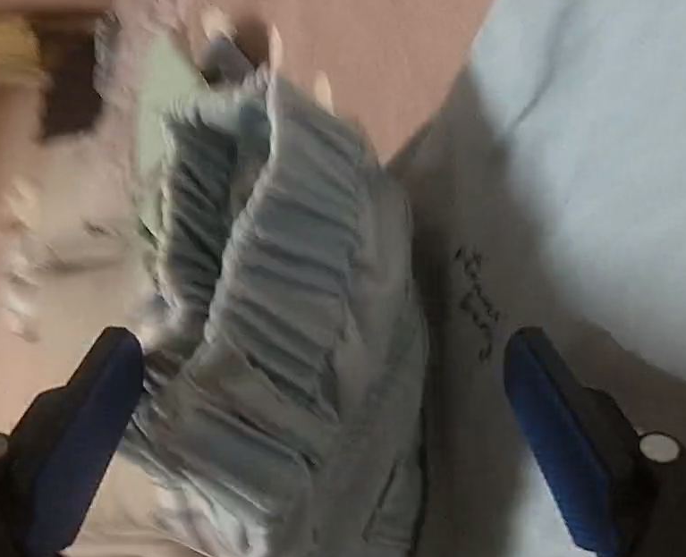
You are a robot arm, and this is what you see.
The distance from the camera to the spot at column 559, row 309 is 15.9 centimetres.
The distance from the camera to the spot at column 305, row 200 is 14.0 centimetres.
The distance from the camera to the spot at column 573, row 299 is 15.4 centimetres.
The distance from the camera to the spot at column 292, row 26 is 50.0 centimetres.
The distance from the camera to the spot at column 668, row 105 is 11.2 centimetres.
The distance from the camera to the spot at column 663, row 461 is 7.8 centimetres.
